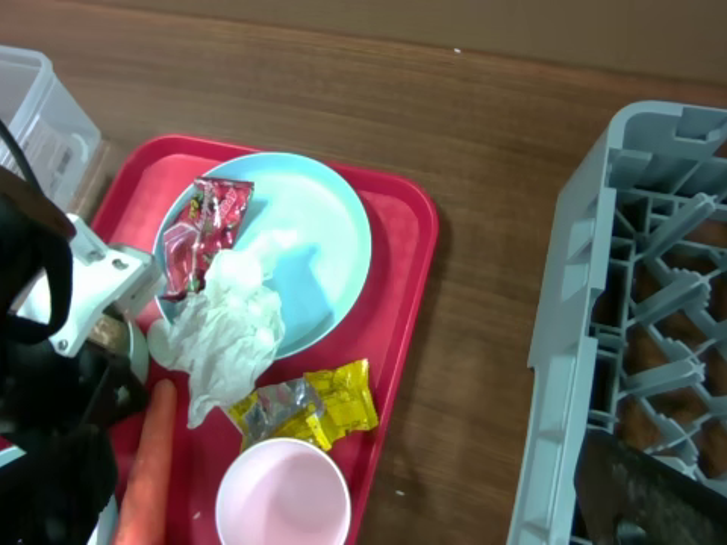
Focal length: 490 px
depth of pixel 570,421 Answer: 259 millimetres
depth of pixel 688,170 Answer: 357 millimetres
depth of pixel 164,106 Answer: 490 millimetres
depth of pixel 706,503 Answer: 67 millimetres
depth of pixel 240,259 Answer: 370 millimetres
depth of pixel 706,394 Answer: 335 millimetres
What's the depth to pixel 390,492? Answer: 348 millimetres
